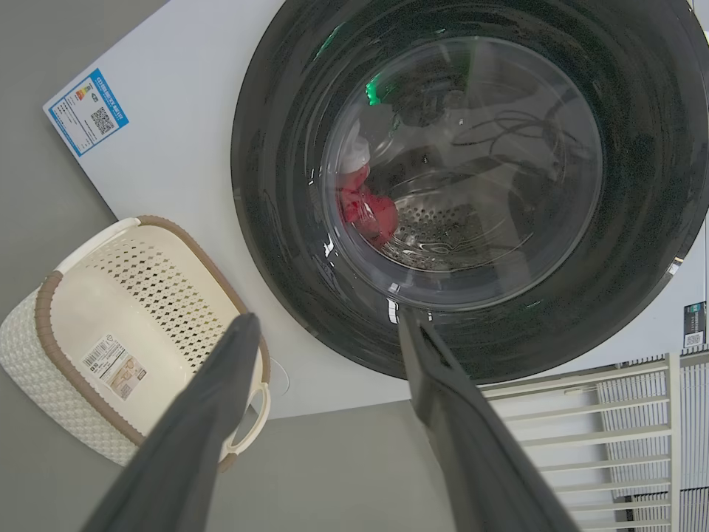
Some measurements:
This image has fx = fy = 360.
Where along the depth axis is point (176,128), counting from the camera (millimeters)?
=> 410 mm.
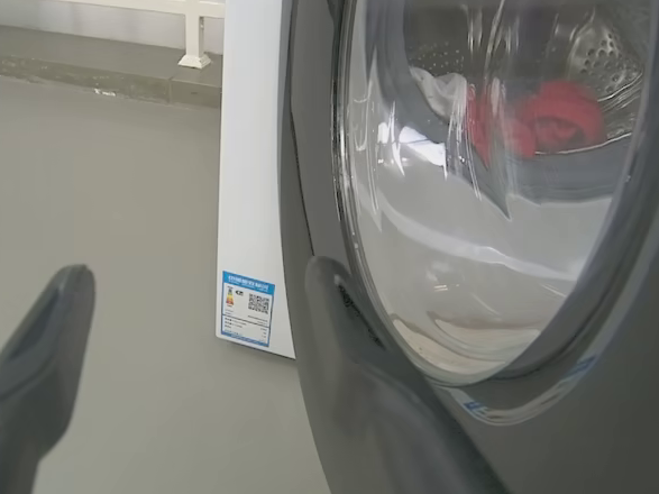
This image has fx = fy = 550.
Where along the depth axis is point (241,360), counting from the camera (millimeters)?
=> 721 mm.
